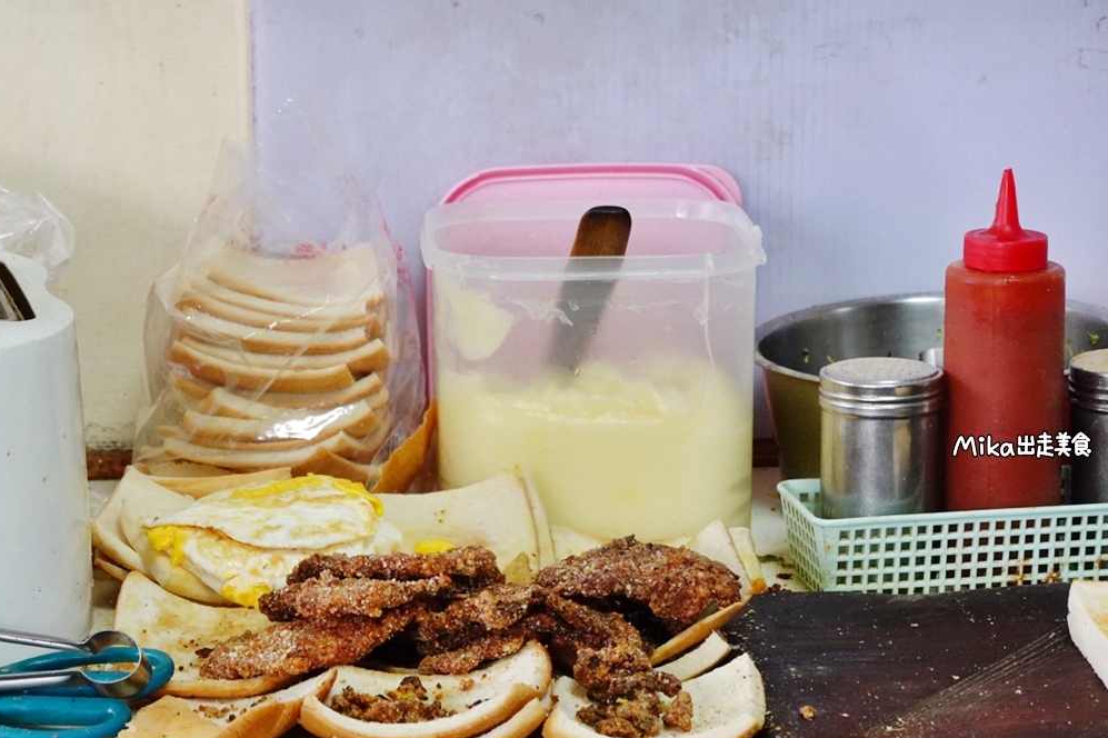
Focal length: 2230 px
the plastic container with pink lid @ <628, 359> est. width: 0.20 meters
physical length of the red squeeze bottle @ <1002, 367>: 0.18 meters
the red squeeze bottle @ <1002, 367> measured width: 0.06 meters
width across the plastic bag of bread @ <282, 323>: 0.16 meters
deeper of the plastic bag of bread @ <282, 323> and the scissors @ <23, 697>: the plastic bag of bread
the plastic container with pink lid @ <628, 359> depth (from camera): 1.23 meters
